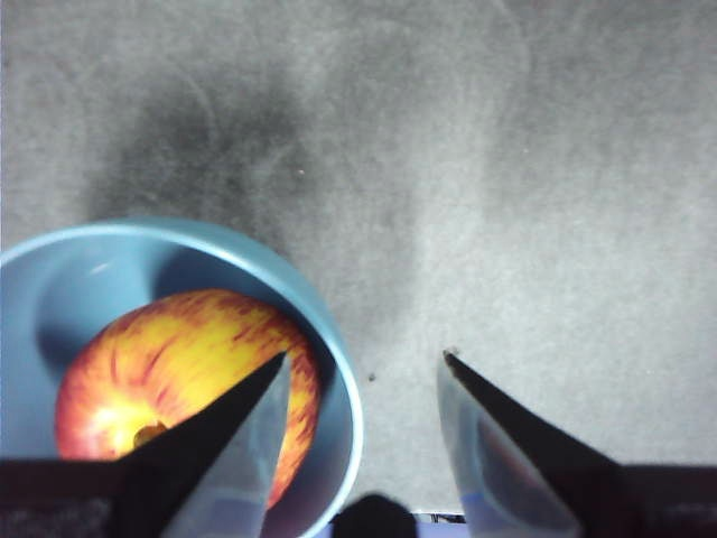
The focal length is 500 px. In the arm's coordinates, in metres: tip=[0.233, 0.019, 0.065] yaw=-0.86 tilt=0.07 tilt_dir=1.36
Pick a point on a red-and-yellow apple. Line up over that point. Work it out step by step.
Red-and-yellow apple: at (169, 359)
Spot straight below the gripper: (373, 285)
Error right in the image ≈ -0.052 m
Error up in the image ≈ 0.000 m
Image right, in the arm's axes = (cos(yaw), sin(yaw)) = (cos(-0.86), sin(-0.86)) = (0.652, -0.758)
Image up, in the arm's axes = (-sin(yaw), cos(yaw)) = (0.758, 0.652)
Move = error right × image right + error up × image up = -0.052 × (0.652, -0.758) + 0.000 × (0.758, 0.652) = (-0.034, 0.039) m
Target = tip + move = (0.233, 0.019) + (-0.034, 0.039) = (0.199, 0.058) m
Length of the move = √((-0.034)² + 0.039²) = 0.052 m
Lined up before the move (within 0.02 m)? 0.052 ≥ 0.02, so no
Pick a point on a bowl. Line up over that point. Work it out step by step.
Bowl: at (67, 280)
Spot straight below the gripper: (373, 285)
Error right in the image ≈ -0.102 m
Error up in the image ≈ 0.007 m
Image right, in the arm's axes = (cos(yaw), sin(yaw)) = (cos(-0.86), sin(-0.86)) = (0.652, -0.758)
Image up, in the arm's axes = (-sin(yaw), cos(yaw)) = (0.758, 0.652)
Move = error right × image right + error up × image up = -0.102 × (0.652, -0.758) + 0.007 × (0.758, 0.652) = (-0.061, 0.082) m
Target = tip + move = (0.233, 0.019) + (-0.061, 0.082) = (0.172, 0.101) m
Length of the move = √((-0.061)² + 0.082²) = 0.102 m
Lined up before the move (within 0.02 m)? 0.102 ≥ 0.02, so no
